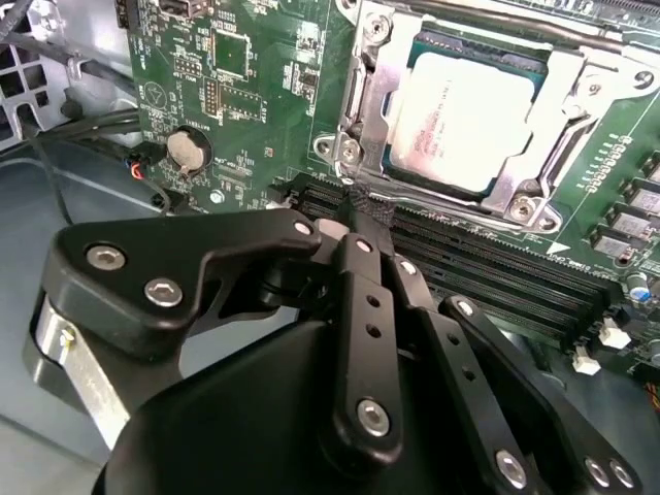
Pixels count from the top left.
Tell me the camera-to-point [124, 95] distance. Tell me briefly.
Point [124, 95] lies at roughly 216 mm from the camera.
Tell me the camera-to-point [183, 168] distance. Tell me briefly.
Point [183, 168] lies at roughly 202 mm from the camera.
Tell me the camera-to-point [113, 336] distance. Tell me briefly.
Point [113, 336] lies at roughly 68 mm from the camera.
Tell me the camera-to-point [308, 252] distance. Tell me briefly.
Point [308, 252] lies at roughly 110 mm from the camera.
